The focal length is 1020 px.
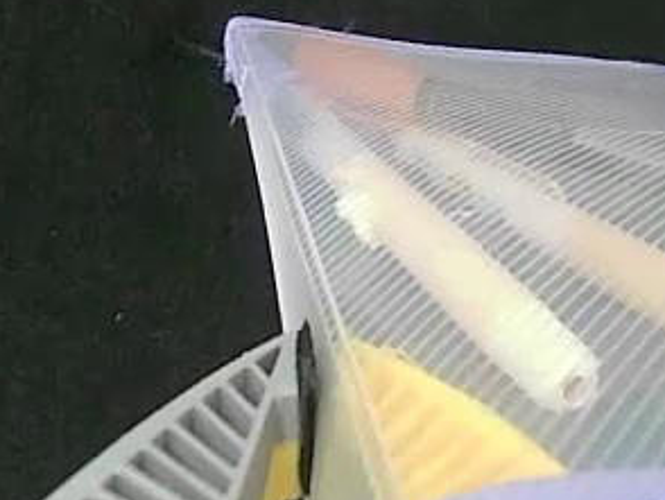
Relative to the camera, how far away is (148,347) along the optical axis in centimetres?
30.9

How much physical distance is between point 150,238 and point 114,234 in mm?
10

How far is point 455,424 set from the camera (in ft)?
0.382

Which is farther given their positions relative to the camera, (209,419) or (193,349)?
(193,349)

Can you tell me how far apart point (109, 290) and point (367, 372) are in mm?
195

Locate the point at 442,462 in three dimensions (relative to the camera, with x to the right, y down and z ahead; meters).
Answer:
(0.012, 0.023, 0.109)

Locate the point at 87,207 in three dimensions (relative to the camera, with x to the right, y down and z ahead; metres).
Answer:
(-0.072, -0.013, 0.311)

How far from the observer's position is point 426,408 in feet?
0.391

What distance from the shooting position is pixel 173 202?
0.314 m

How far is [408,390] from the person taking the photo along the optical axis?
0.403 ft

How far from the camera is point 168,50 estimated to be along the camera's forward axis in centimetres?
31.9

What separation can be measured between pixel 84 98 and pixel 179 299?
66 mm

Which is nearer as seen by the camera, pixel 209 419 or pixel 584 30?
pixel 209 419

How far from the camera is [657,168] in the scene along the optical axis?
0.259 meters

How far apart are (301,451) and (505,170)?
0.133m

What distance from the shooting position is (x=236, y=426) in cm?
12.0

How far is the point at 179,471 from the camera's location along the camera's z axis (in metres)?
0.110

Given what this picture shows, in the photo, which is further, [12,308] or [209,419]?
[12,308]

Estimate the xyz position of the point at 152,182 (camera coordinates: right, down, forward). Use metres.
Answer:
(-0.053, -0.021, 0.314)

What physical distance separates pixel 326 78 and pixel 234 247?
0.217 feet
